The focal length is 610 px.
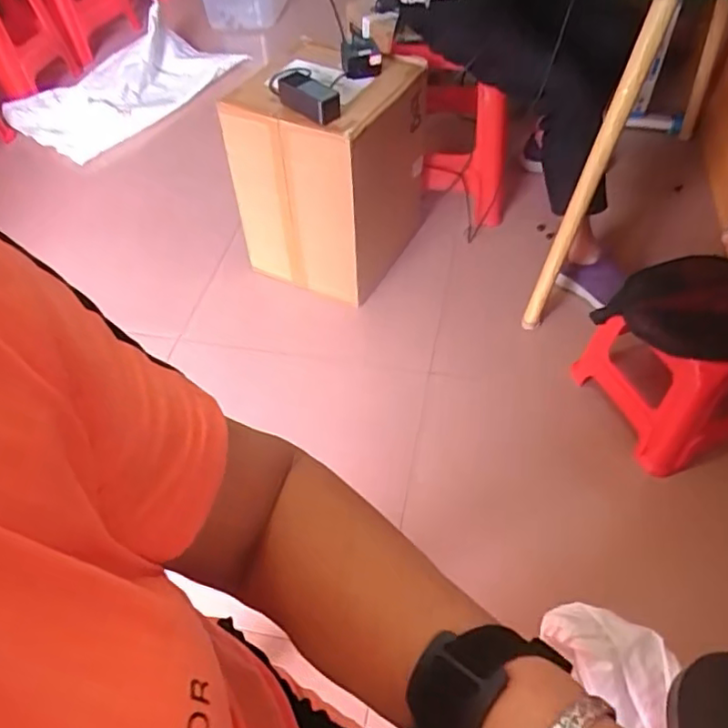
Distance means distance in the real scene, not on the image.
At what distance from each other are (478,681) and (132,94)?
8.336 feet

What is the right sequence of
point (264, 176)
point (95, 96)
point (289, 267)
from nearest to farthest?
point (264, 176) → point (289, 267) → point (95, 96)

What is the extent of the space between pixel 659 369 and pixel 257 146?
37.55 inches

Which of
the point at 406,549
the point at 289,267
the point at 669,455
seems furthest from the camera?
the point at 289,267

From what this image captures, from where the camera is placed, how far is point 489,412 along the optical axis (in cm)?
136.1

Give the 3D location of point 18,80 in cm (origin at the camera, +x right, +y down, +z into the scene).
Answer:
(-131.9, -108.3, 233.2)

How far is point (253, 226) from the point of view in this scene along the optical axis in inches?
60.41

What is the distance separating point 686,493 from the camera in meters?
1.12

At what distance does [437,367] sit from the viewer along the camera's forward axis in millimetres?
1439

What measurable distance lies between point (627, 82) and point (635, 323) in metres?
0.44

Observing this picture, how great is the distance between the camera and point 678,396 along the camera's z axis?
109.1 centimetres

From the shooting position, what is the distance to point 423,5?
1.41 meters

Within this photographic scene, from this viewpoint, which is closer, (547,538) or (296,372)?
(547,538)

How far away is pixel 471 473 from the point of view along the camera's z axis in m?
1.32

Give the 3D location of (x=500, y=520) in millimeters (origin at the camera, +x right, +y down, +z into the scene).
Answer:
(281, 320, 1253)

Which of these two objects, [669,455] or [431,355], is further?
[431,355]

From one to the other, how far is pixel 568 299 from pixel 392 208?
1.712ft

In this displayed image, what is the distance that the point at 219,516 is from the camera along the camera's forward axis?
1.060 ft

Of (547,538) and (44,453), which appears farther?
(547,538)

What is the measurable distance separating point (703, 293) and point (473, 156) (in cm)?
72.1

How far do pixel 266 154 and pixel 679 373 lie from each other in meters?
0.92

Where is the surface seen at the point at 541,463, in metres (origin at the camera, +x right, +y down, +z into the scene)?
(0.370, 0.207, 1.270)

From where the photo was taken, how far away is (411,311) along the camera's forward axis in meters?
1.62
